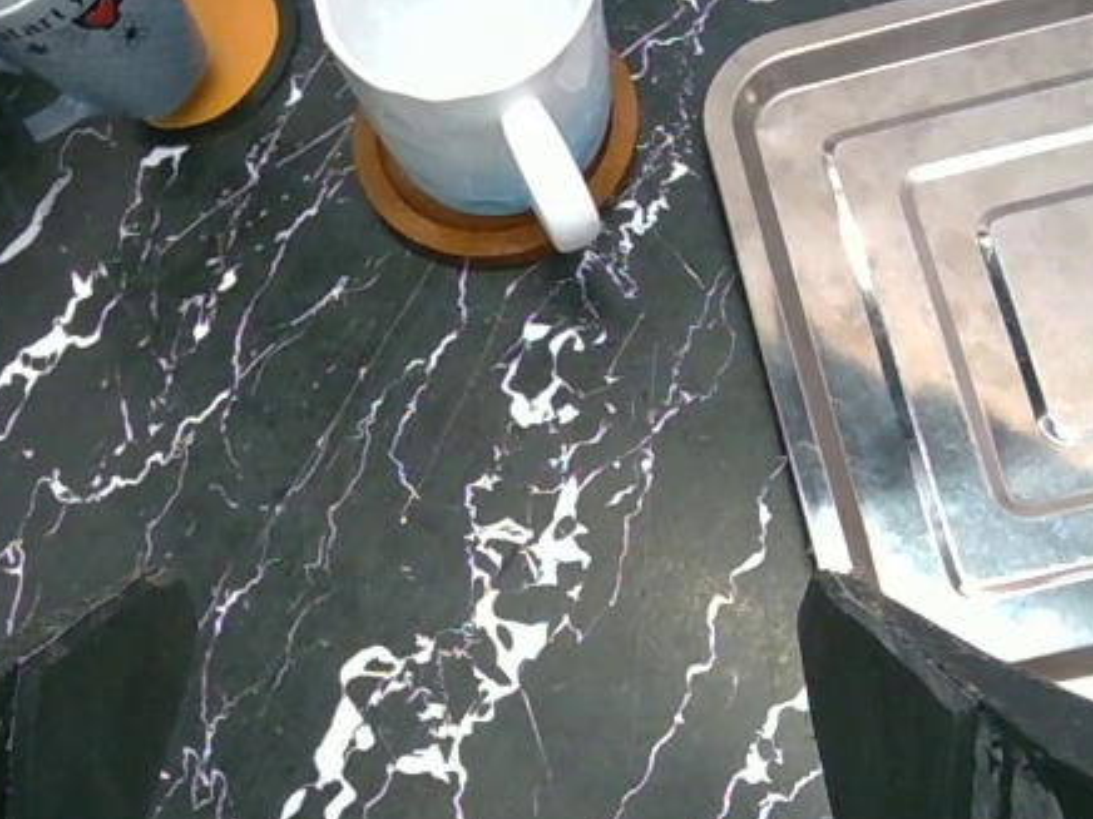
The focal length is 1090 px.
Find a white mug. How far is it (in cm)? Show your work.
Location: (460, 3)
Edge pixels: (332, 52), (607, 52)
Apparent span = 607 - 332 = 275 px
Real span ≈ 8.5 cm
Distance from the camera = focal length * real span / apparent span = 1090 * 8.5 / 275 = 33.7 cm
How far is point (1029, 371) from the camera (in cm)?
36.9
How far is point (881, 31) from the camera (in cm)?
39.8
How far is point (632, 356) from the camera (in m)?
0.392
